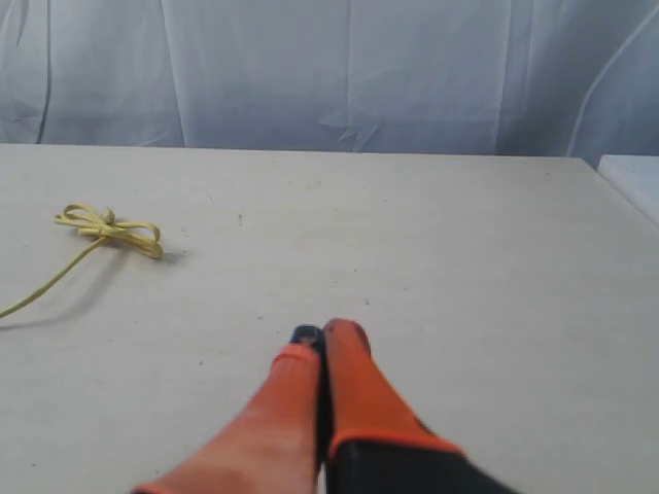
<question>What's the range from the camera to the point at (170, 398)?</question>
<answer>The depth of the point at (170, 398) is 34.0 cm.</answer>
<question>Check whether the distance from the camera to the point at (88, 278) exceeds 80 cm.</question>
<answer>Nope.</answer>
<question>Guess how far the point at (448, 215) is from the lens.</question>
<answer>The camera is separated from the point at (448, 215) by 55.9 cm.</answer>
